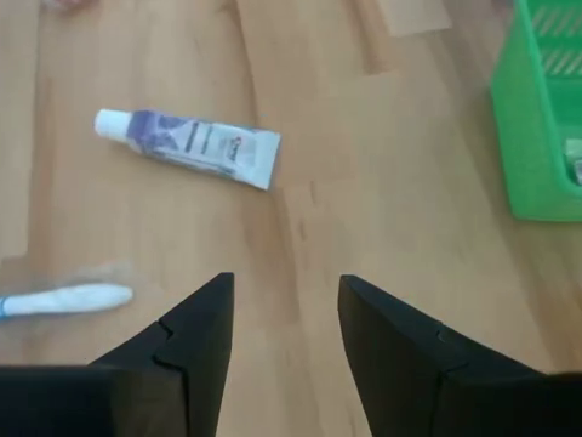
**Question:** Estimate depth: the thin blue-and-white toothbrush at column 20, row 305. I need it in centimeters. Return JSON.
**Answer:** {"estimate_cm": 18.1}

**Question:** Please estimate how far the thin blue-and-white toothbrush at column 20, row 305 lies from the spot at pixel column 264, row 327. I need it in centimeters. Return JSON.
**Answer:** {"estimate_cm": 12.1}

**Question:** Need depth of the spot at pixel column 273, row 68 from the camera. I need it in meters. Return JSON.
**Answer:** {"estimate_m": 0.247}

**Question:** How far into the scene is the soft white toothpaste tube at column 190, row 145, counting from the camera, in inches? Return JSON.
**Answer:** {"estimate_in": 8.3}

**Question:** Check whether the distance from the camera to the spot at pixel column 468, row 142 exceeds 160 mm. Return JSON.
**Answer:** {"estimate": true}

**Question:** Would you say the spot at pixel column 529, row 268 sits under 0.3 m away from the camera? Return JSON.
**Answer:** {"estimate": true}

